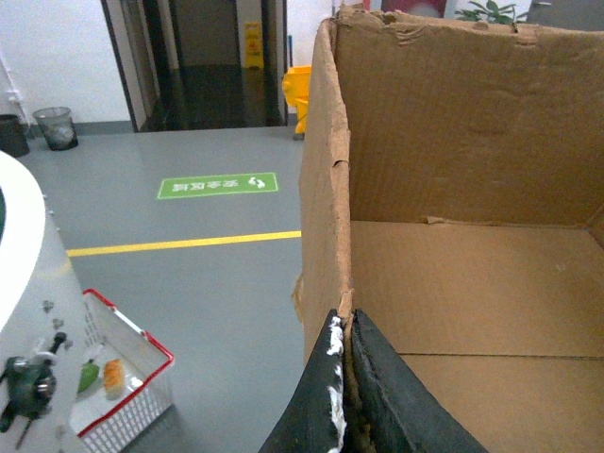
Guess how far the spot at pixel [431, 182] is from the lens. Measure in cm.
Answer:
It's about 35.6 cm away.
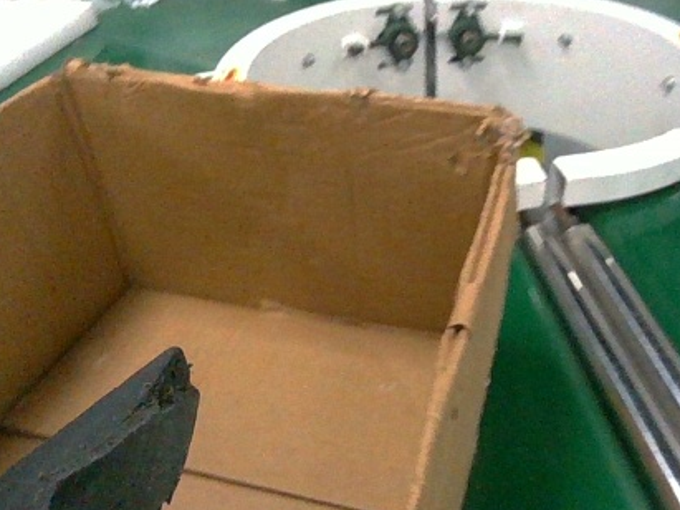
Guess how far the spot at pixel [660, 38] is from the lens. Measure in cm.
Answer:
It's about 85.7 cm away.
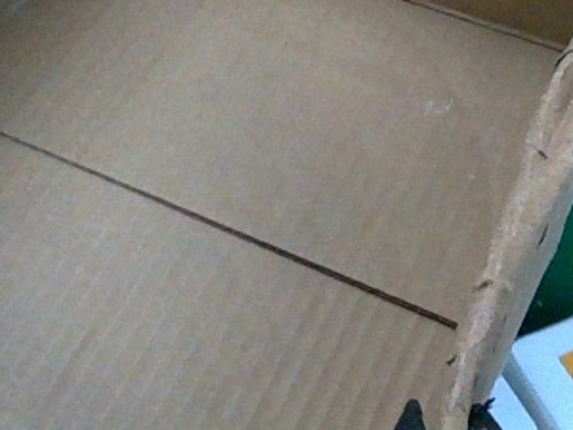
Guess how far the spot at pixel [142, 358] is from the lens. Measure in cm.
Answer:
It's about 29.2 cm away.
